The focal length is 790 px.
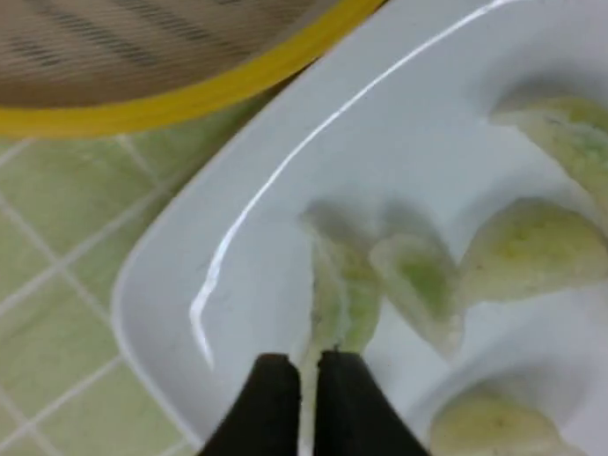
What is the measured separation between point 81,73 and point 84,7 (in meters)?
0.029

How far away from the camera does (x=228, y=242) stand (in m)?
0.267

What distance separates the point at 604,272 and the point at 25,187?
0.655 ft

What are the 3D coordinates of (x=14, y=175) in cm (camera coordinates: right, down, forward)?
(-9.7, -1.8, 26.6)

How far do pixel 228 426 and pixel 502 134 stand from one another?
20.4 cm

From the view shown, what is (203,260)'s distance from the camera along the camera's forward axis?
0.869 ft

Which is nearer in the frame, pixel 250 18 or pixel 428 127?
pixel 250 18

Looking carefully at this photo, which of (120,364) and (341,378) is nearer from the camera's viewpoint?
(341,378)

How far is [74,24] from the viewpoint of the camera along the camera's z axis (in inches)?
8.80

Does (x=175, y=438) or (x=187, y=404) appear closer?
(x=187, y=404)

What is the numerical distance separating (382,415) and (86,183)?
7.74 inches

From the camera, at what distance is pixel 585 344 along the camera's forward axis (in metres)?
0.289

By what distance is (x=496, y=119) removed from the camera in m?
0.271

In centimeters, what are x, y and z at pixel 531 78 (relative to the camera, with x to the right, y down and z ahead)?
(7.7, -5.1, 27.0)

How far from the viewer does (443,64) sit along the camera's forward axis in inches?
10.44

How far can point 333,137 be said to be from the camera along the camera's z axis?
0.265 meters

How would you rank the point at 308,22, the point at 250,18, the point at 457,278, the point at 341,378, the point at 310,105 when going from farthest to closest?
1. the point at 457,278
2. the point at 310,105
3. the point at 250,18
4. the point at 308,22
5. the point at 341,378

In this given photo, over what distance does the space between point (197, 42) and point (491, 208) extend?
11.8 centimetres

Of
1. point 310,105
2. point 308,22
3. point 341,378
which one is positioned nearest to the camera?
point 341,378

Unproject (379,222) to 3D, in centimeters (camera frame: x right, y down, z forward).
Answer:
(2.6, -0.2, 27.2)

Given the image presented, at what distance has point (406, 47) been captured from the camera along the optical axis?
259mm

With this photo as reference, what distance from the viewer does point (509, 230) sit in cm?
27.3

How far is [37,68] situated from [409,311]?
143mm
